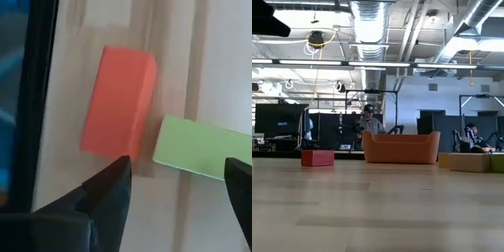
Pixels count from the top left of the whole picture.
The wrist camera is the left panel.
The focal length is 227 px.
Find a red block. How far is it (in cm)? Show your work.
Location: (118, 101)
Edge pixels: (107, 157), (133, 50)
Apparent span = √((133 - 107)² + (157 - 50)²) = 110 px
Physical span ≈ 6.0 cm
Distance from the camera = focal length × physical span / apparent span = 227 × 6.0 / 110 = 12.4 cm
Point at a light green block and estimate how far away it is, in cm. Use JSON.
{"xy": [207, 148], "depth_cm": 12.9}
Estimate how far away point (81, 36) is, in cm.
16.0
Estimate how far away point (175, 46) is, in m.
0.152
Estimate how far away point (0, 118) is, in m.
0.162
